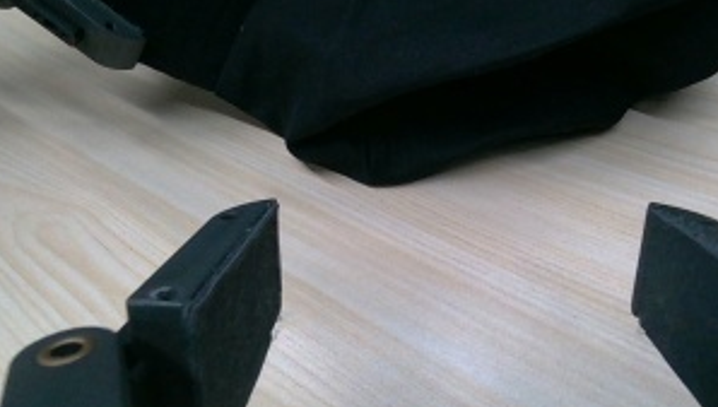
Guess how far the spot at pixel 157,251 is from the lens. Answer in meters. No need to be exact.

0.20 m

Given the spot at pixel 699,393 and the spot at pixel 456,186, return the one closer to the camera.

the spot at pixel 699,393

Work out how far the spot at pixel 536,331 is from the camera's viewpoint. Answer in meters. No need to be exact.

0.15 m

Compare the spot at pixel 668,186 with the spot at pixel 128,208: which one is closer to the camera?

the spot at pixel 668,186

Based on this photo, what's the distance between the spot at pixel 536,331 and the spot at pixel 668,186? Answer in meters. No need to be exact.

0.08 m

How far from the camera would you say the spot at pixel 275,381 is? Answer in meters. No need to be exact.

0.15 m

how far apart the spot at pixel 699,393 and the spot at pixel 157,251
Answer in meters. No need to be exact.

0.17 m

